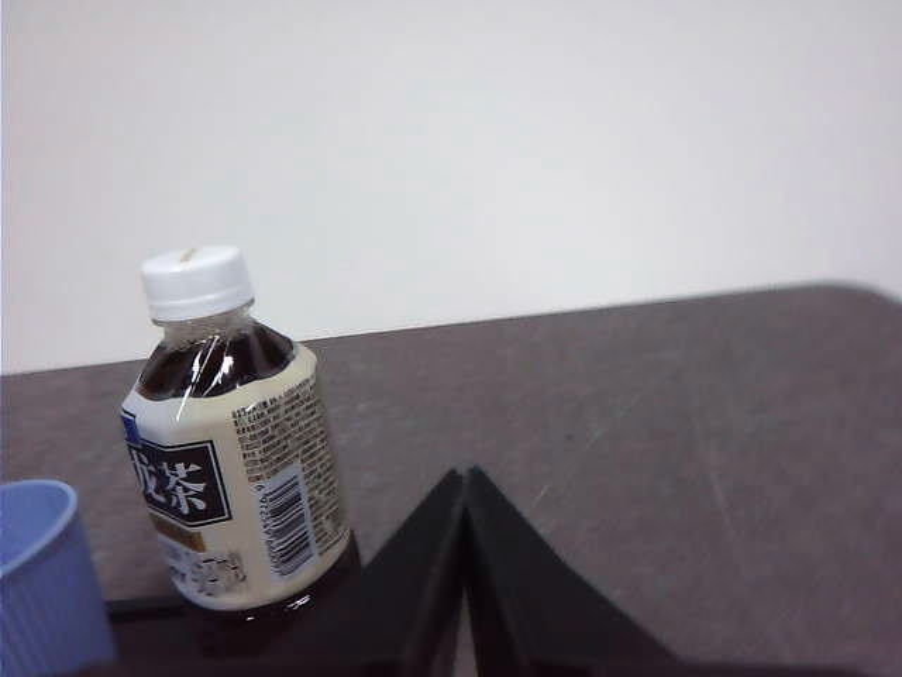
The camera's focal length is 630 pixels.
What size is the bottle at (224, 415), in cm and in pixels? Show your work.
True size: about 13.8 cm
Edges: (189, 250), (266, 613)
Size in the image = sqrt((266 - 189)^2 + (613 - 250)^2) = 371 px
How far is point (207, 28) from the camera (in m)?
0.62
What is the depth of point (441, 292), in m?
0.73
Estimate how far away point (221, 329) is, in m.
0.23
